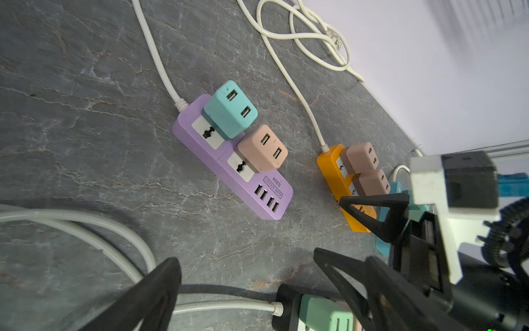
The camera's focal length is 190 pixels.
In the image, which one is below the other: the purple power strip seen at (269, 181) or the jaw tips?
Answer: The jaw tips
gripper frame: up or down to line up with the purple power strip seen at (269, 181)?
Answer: Down
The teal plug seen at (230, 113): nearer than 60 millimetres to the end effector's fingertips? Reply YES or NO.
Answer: NO
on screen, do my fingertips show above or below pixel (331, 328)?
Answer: Above
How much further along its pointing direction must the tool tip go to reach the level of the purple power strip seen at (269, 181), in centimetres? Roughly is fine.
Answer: About 14 centimetres
